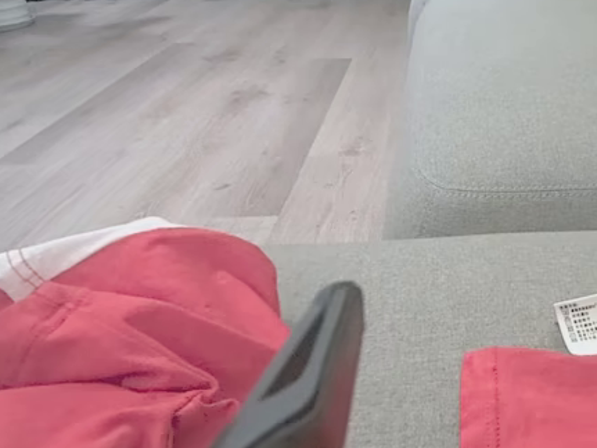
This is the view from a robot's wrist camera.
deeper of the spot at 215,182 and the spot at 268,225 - The spot at 215,182
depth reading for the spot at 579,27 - 1.03 m
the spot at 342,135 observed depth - 1.77 m
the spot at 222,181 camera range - 1.57 m
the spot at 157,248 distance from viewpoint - 0.36 m
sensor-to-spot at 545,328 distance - 0.34 m
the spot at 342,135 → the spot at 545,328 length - 1.46 m
